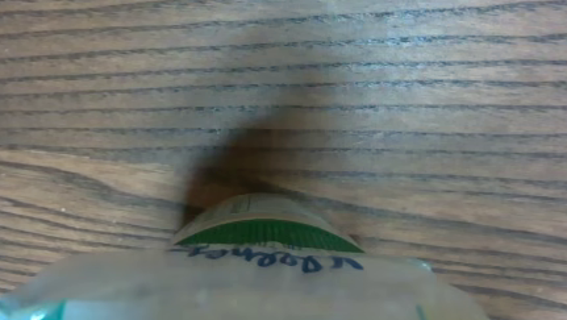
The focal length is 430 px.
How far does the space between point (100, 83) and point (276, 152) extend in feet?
0.22

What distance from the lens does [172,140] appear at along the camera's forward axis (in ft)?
0.48

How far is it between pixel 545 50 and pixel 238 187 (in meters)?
0.11

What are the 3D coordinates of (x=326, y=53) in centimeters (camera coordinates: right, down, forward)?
(1.4, -3.5, 14.1)

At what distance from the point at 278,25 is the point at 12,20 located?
9.4cm

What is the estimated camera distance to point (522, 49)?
0.14m

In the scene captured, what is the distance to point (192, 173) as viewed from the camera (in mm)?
148

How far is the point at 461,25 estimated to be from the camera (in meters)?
0.14

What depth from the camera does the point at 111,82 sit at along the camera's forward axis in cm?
14.5

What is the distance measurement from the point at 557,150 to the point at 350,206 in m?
0.07

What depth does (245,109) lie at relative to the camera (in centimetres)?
14.5

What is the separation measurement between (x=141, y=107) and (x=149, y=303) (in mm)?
99

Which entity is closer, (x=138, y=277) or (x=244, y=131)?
(x=138, y=277)

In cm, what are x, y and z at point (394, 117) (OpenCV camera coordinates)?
(3.6, -1.4, 14.3)

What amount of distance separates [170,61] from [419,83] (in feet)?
0.27

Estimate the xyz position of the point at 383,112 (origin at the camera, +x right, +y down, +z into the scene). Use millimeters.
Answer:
(33, -16, 143)

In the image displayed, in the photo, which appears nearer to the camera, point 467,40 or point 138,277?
point 138,277

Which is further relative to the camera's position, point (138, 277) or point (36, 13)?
point (36, 13)

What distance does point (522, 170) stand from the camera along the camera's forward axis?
0.471 ft

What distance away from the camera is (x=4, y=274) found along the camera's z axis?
157mm

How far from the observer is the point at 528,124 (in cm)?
14.1
